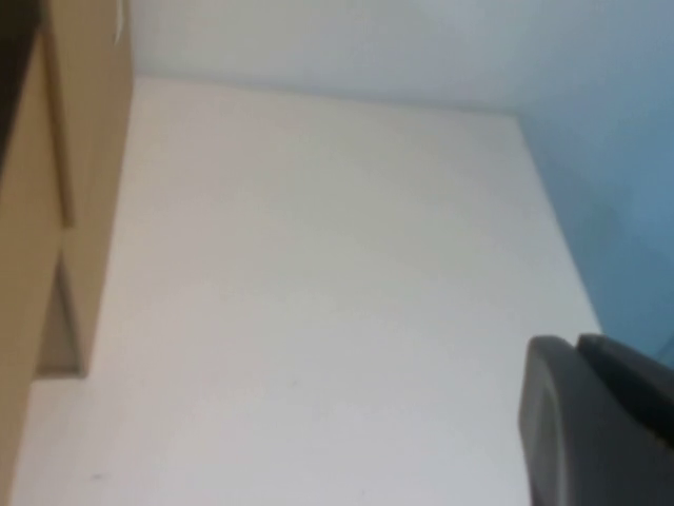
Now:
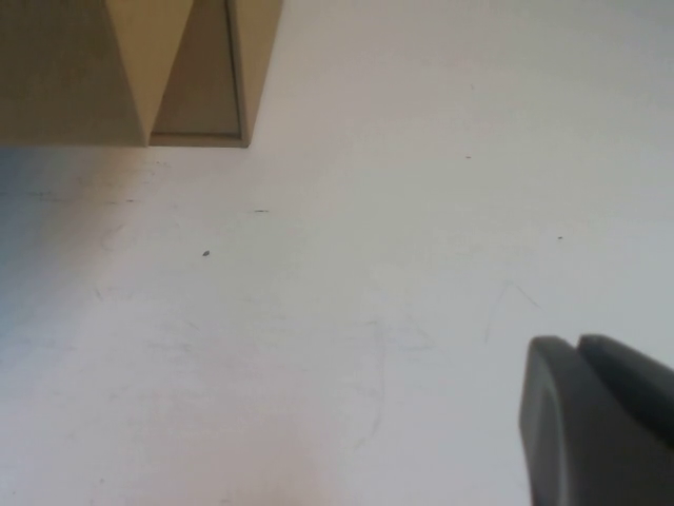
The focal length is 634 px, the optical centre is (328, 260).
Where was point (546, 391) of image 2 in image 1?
on the gripper
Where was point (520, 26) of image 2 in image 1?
[357, 193]
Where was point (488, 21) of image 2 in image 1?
[329, 183]
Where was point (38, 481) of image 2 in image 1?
out of view
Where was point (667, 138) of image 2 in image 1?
[467, 355]
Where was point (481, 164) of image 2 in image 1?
[316, 396]
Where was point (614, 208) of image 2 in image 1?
[419, 450]
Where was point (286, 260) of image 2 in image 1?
out of view
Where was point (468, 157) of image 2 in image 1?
[305, 386]
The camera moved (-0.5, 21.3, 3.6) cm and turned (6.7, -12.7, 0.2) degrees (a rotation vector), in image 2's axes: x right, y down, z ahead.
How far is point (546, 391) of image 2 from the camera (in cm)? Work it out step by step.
Match in image 1: it moves with the camera, so can't triangulate
Depth ≈ 10.2 cm
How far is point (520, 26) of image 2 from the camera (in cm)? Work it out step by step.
Match in image 1: (357, 193)
Lens distortion: small
Without the rotation = (357, 193) rotated by (-6.7, 12.7, -0.2) degrees = (501, 266)
Parallax in y = 266 - 26 = 240 px
Pixels from centre = 266 - 260 = 6 px
Depth = (focal length × move down - pixels from centre × move ahead) / parallax = (634 × 21.3 - 6 × 3.6) / 240 = (13504.2 - 21.6) / 240 = 13482.6 / 240 = 56.2 cm
